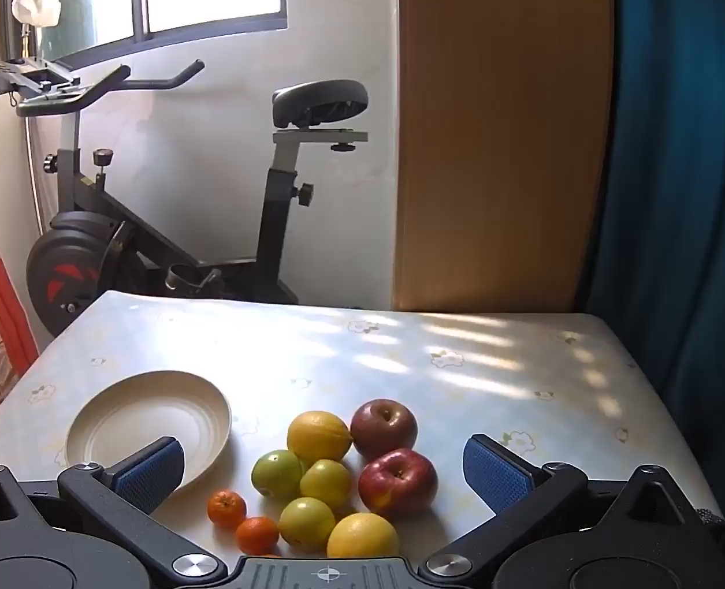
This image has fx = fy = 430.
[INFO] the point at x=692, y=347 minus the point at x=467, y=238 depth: -7.5 inches
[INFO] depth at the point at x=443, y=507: 14.2 inches
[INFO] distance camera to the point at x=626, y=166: 20.9 inches
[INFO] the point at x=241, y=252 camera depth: 52.8 inches
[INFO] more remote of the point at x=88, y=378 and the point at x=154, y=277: the point at x=154, y=277
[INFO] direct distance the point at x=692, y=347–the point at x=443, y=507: 15.7 inches
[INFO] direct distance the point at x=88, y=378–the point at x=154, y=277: 25.1 inches
